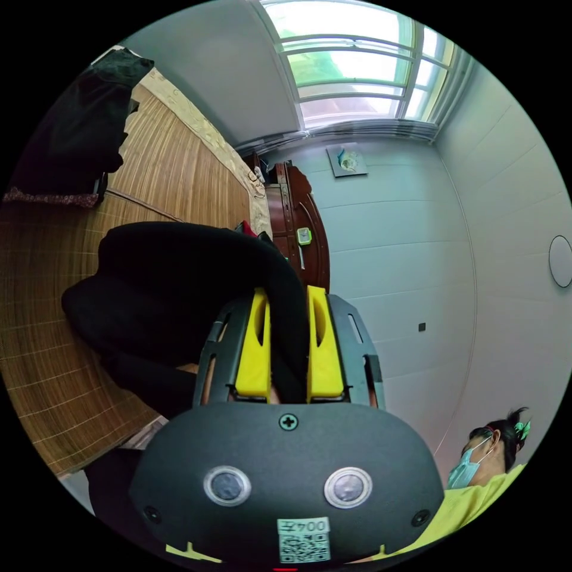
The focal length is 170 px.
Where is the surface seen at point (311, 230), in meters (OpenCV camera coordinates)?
(0.260, -0.686, 1.819)

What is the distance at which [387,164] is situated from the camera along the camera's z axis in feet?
5.346

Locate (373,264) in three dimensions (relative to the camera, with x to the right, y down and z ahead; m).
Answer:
(0.968, -0.302, 1.745)

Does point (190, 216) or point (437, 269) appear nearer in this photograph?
point (190, 216)

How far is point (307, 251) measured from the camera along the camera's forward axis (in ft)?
6.017

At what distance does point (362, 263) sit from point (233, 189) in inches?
58.84

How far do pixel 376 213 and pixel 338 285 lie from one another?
998 mm

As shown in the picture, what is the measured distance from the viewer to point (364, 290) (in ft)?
5.833

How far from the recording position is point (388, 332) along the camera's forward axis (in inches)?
67.32

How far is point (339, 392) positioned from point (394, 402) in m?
2.532

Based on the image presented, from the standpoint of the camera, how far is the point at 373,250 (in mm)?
1742

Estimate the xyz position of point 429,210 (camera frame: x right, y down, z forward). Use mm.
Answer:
(1794, -1031, 1521)

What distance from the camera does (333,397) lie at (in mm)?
60

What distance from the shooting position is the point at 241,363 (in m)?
0.070

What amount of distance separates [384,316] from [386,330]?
16.6 centimetres

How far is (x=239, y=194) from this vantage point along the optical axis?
47.20 inches

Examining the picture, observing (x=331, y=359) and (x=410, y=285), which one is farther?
(x=410, y=285)

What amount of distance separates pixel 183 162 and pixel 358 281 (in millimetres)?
1854

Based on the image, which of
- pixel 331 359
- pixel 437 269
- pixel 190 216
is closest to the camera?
pixel 331 359

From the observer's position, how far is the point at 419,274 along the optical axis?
160.4 cm

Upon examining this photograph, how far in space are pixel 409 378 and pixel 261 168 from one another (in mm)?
3182

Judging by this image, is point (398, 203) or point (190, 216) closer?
point (190, 216)

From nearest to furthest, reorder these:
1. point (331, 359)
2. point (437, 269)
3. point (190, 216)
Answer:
1. point (331, 359)
2. point (190, 216)
3. point (437, 269)
